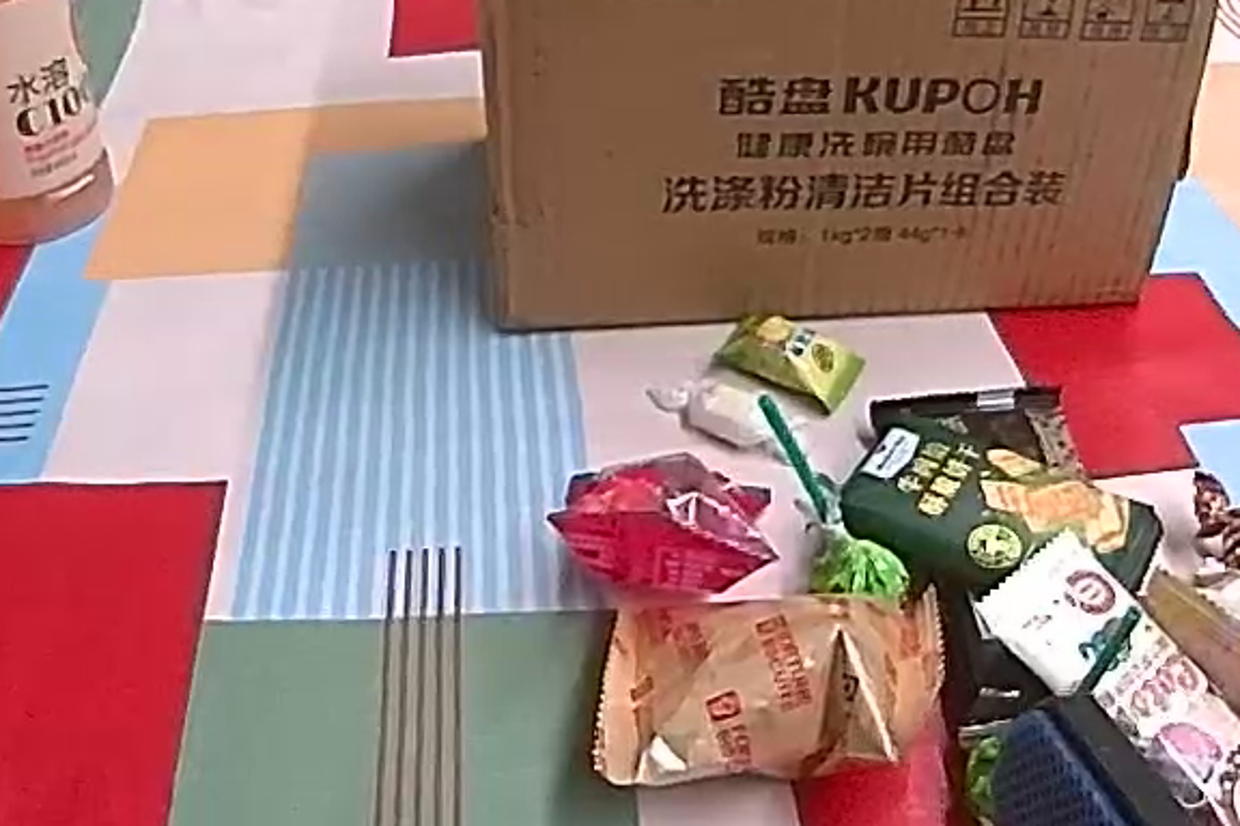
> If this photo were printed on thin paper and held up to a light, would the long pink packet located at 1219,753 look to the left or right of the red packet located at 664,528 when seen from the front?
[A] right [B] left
[A] right
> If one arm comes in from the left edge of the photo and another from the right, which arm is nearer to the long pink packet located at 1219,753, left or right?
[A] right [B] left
[A] right
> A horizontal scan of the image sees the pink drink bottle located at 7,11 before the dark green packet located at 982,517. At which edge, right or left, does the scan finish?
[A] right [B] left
[A] right
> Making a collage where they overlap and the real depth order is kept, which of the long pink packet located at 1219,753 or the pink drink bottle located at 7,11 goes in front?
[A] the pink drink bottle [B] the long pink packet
[B] the long pink packet
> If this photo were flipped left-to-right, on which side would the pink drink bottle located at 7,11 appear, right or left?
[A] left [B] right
[B] right
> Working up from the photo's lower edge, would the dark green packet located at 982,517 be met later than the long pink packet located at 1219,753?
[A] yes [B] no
[A] yes
